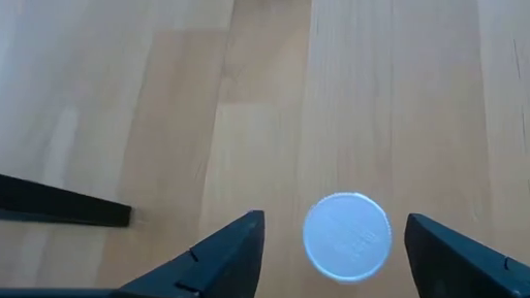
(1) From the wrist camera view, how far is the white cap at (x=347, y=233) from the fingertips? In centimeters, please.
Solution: around 1.1 cm
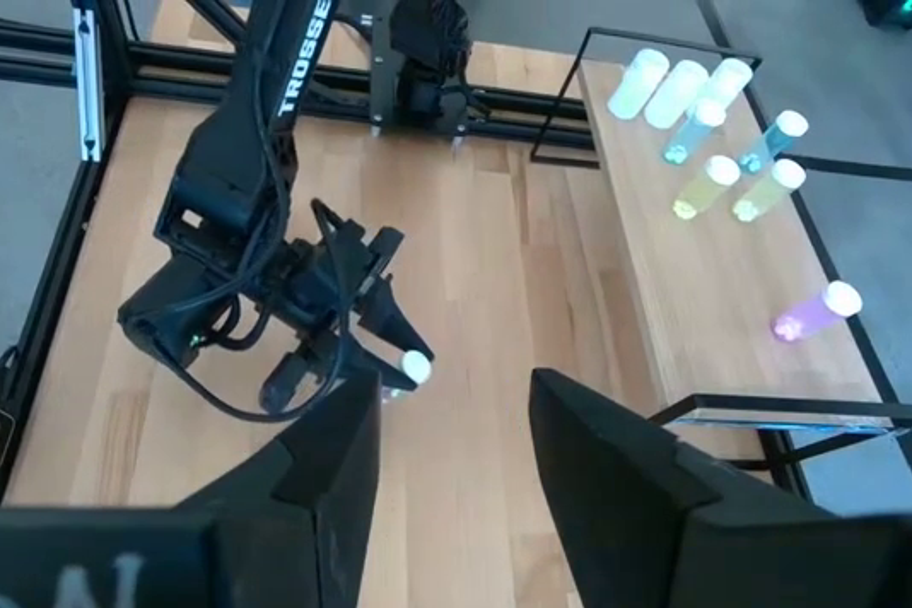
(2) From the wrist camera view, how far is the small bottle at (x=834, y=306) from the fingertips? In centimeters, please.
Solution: around 44.6 cm
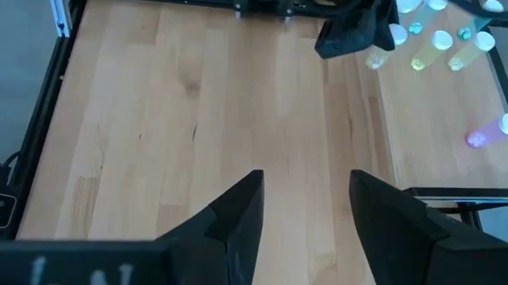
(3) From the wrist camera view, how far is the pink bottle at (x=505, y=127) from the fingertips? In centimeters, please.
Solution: around 35.4 cm
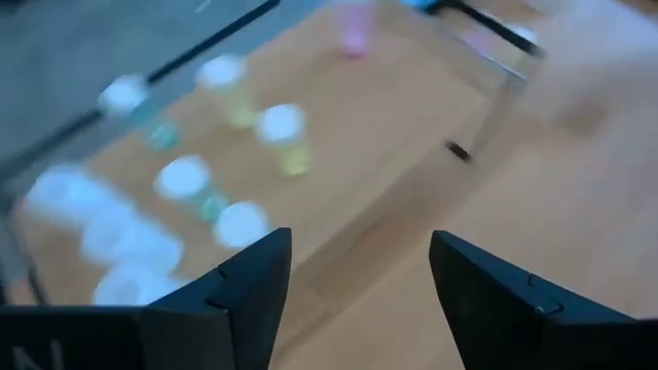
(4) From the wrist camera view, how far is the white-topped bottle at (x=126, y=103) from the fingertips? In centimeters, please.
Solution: around 21.8 cm
